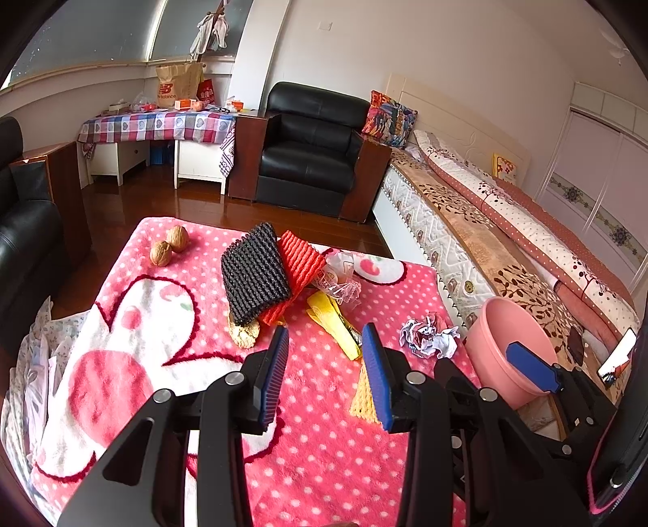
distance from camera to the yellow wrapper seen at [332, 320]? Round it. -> Its depth is about 0.28 metres.
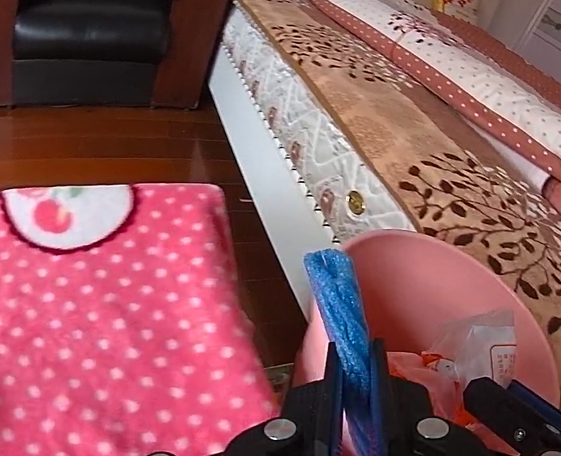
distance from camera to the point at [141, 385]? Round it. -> Its depth is about 0.21 metres.
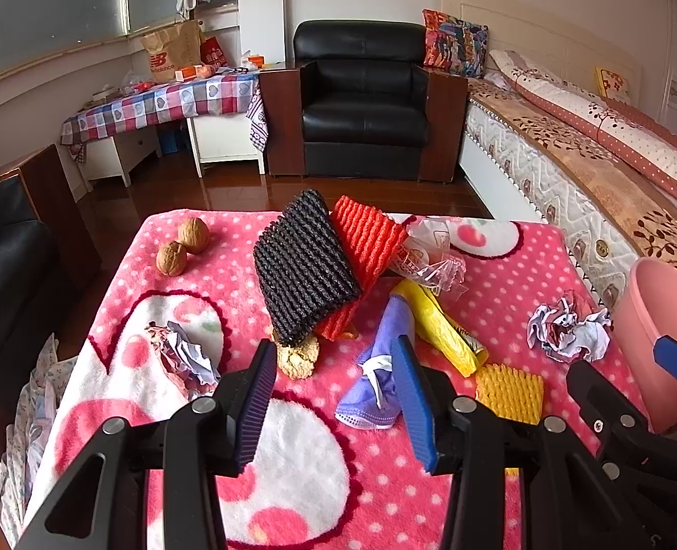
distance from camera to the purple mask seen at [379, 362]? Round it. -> Its depth is about 0.20 metres.
